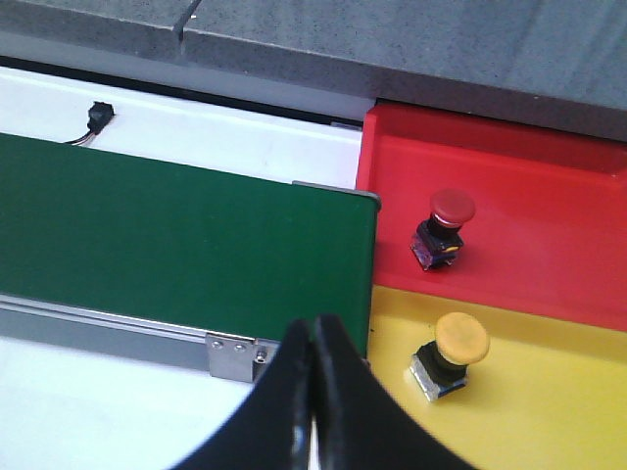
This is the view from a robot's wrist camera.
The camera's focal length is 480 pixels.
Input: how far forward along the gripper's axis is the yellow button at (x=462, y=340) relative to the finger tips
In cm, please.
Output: About 18.8 centimetres, forward only.
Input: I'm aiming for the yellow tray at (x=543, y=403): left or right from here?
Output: Right.
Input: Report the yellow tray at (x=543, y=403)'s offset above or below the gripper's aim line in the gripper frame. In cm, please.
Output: Move 20.0 centimetres down.
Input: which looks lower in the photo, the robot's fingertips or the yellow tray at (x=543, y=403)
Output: In the photo, the yellow tray at (x=543, y=403) appears lower than the robot's fingertips.
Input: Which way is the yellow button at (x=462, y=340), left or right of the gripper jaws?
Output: Right, as far as I can tell.
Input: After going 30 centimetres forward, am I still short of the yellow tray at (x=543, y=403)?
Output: no
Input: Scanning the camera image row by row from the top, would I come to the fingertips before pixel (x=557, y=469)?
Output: Yes.
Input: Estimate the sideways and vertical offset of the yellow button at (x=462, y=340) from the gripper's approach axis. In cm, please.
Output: Shift 10.1 centimetres right and 12.2 centimetres down.
